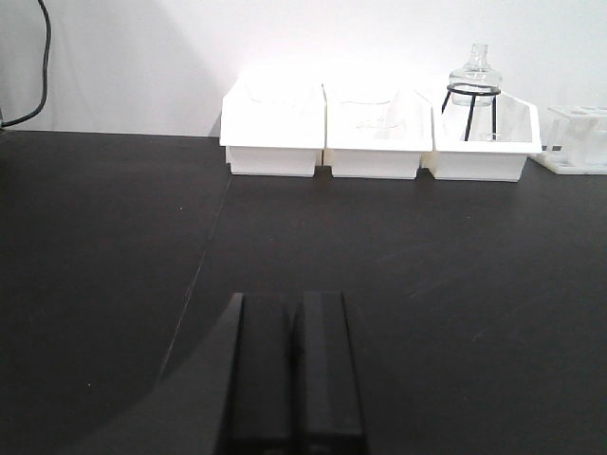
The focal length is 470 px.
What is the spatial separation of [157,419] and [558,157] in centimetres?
85.7

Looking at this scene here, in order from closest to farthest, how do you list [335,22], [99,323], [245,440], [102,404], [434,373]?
[245,440], [102,404], [434,373], [99,323], [335,22]

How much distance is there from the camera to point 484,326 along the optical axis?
39.5cm

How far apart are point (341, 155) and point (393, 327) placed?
35.2 centimetres

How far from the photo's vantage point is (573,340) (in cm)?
38.2

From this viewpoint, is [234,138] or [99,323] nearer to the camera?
[99,323]

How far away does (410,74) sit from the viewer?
0.84m

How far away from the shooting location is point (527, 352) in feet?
1.21

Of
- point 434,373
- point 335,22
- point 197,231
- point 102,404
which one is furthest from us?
point 335,22

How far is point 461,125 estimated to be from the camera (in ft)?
2.38

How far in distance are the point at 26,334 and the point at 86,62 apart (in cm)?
60.6

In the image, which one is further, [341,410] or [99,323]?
[99,323]

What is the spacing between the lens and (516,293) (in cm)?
44.1

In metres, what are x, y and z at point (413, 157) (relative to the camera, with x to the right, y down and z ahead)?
(0.180, -0.073, 0.691)

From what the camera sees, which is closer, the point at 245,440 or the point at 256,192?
the point at 245,440

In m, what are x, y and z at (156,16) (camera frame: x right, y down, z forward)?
(-0.227, -0.324, 0.801)

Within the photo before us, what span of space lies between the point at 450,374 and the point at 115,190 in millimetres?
486

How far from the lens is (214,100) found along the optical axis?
0.86 m

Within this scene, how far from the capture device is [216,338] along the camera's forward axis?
96mm

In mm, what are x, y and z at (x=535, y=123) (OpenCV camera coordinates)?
(356, -121, 686)

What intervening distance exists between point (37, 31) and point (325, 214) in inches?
24.06

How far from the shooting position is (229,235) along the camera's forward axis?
1.739 ft

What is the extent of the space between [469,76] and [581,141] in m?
0.22
